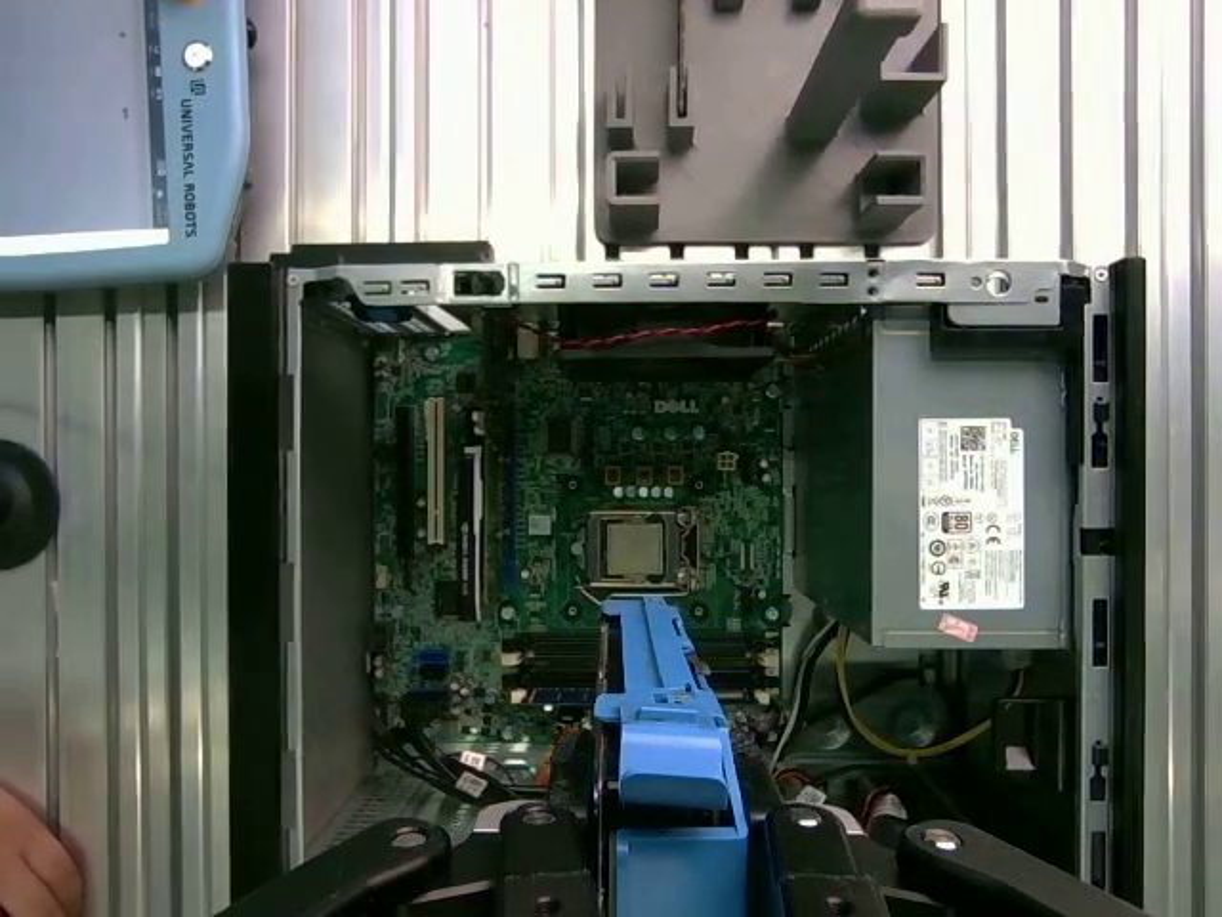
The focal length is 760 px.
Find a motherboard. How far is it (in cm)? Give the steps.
Position in the image: (545, 491)
Edges: (377, 537), (781, 537)
Span in the image = 781 - 377 = 404 px
True span ≈ 24.0 cm
Depth = focal length · true span / span in the image = 760 · 24.0 / 404 = 45.1 cm
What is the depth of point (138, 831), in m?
0.474
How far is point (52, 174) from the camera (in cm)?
44.5
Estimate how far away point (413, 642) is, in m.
0.449
